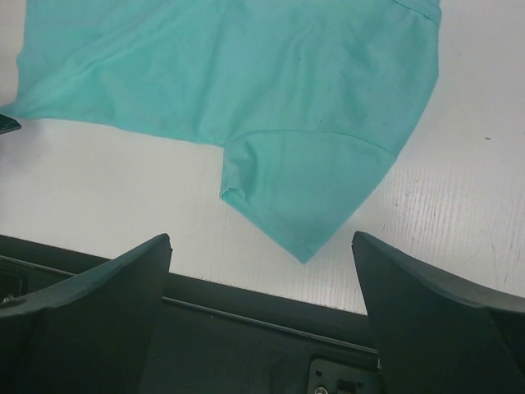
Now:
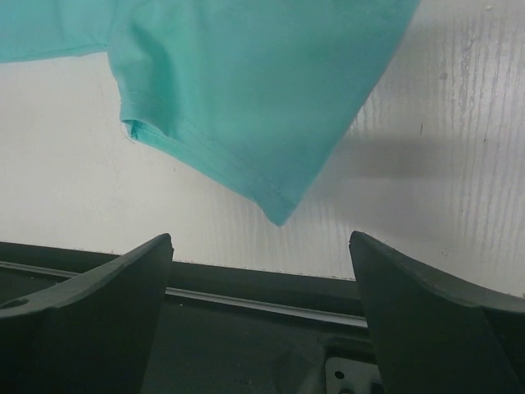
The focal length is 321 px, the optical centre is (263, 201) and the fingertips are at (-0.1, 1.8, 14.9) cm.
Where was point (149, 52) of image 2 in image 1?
[251, 156]
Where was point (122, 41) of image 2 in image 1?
[238, 147]
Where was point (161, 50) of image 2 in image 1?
[256, 156]
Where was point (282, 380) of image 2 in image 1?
[275, 378]
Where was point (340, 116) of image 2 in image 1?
[345, 211]
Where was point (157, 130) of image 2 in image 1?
[244, 196]
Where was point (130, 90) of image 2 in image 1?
[239, 174]
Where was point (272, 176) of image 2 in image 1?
[302, 236]
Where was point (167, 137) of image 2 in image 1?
[244, 201]
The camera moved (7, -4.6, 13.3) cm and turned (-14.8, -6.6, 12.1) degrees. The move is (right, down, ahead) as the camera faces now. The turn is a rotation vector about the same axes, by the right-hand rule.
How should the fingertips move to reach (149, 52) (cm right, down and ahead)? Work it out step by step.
Same point in image 1: (251, 156)
Lens distortion: small
Without the rotation = (251, 156) rotated by (14.8, 6.6, -12.1) degrees = (269, 67)
Shift in x = 269 − 149 = 120 px
Pixels from centre = 269 − 263 = 6 px
Depth = (focal length × move right − pixels from centre × move ahead) ÷ shift = (321 × 7 − 6 × 13.3) ÷ 120 = (2247 − 79.8) ÷ 120 = 2167.2 ÷ 120 = 18.1 cm
Right of the camera = (x − centre x) × depth ÷ focal length = (149 − 263) × 18.1 ÷ 321 = -6.4 cm
Down from the camera = (y − centre y) × depth ÷ focal length = (52 − 201) × 18.1 ÷ 321 = -8.4 cm
Offset = (right, down, depth) − fingertips = (-6.4, -8.4, 18.1) − (-0.1, 1.8, 14.9) = (-6.3, -10.2, 3.2) cm
Is that point where the fingertips would close? no
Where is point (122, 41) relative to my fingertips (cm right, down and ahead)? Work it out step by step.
Same point in image 1: (238, 147)
Lens distortion: small
Without the rotation = (238, 147) rotated by (14.8, 6.6, -12.1) degrees = (254, 60)
Shift in x = 254 − 122 = 132 px
Pixels from centre = 254 − 263 = -9 px
Depth = (focal length × move right − pixels from centre × move ahead) ÷ shift = (321 × 7 − (-9) × 13.3) ÷ 132 = (2247 − (-119.7)) ÷ 132 = 2366.7 ÷ 132 = 17.9 cm
Right of the camera ≈ -8.0 cm
Down from the camera ≈ -9.0 cm
Offset = (right, down, depth) − fingertips = (-8.0, -9.0, 17.9) − (-0.1, 1.8, 14.9) = (-7.9, -10.8, 3.0) cm
Is that point where the fingertips would close? no
